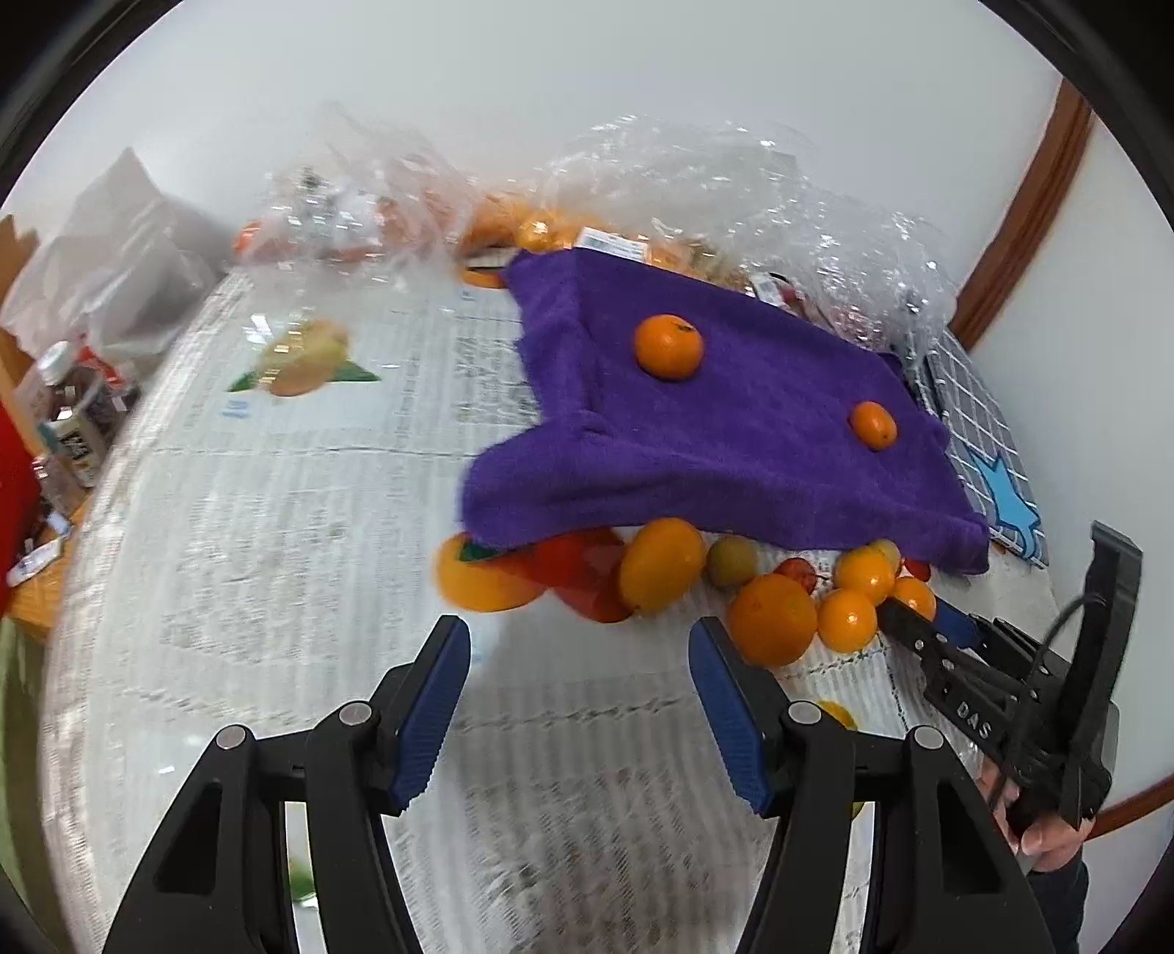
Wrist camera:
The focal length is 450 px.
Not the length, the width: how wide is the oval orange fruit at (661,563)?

I'd put it at 4.2 cm.

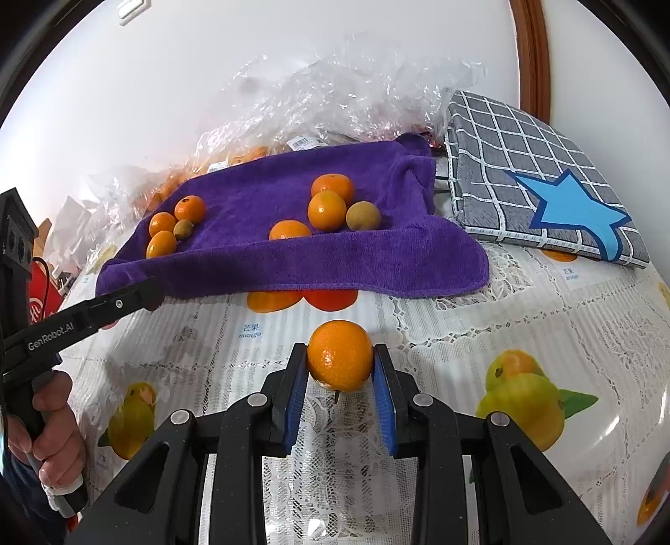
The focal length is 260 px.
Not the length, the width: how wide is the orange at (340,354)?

I'd put it at 2.8 cm.

